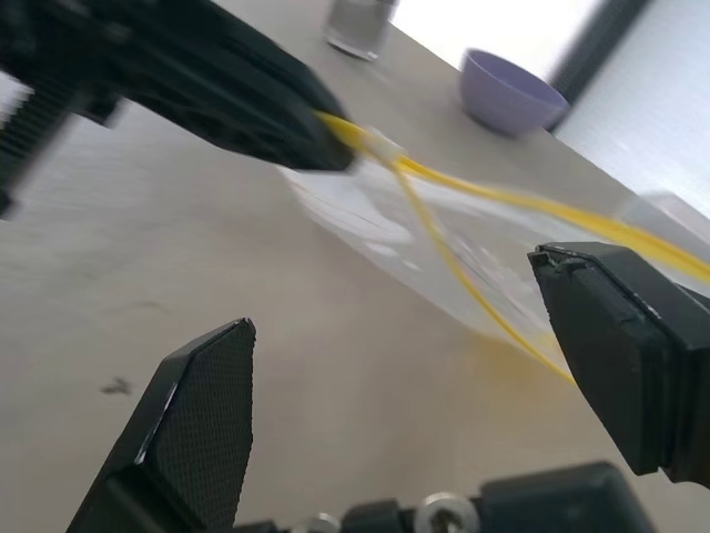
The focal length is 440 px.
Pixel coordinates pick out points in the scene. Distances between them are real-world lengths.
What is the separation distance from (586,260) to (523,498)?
4.9 cm

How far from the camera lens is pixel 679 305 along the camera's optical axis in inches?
2.54

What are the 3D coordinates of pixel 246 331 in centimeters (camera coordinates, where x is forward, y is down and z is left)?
(10.7, 1.6, 2.5)

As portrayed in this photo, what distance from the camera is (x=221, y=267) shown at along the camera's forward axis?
202 millimetres

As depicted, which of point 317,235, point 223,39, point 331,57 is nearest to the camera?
point 223,39

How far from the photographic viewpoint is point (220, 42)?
4.45 inches

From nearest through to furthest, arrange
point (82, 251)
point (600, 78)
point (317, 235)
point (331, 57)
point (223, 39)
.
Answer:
point (223, 39), point (82, 251), point (317, 235), point (331, 57), point (600, 78)

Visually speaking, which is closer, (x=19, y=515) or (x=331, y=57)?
(x=19, y=515)

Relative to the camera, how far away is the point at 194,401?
2.98 inches

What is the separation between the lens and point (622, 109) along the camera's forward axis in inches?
29.69

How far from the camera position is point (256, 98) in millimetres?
117

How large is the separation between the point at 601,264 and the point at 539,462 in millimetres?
158

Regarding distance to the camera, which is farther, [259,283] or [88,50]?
[259,283]

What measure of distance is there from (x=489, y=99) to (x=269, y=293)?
37.9 centimetres

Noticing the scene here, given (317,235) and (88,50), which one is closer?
(88,50)

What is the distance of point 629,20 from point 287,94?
2.826 ft

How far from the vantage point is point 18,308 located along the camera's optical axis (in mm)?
148

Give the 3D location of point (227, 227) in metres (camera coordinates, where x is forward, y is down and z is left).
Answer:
(0.222, -0.020, 0.063)

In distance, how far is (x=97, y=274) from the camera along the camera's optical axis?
172mm

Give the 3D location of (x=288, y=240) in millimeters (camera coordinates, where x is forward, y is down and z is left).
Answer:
(232, -14, 33)

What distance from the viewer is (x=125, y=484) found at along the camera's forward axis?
0.201ft

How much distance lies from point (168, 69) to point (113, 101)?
2.2 centimetres

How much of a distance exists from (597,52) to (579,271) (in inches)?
34.29
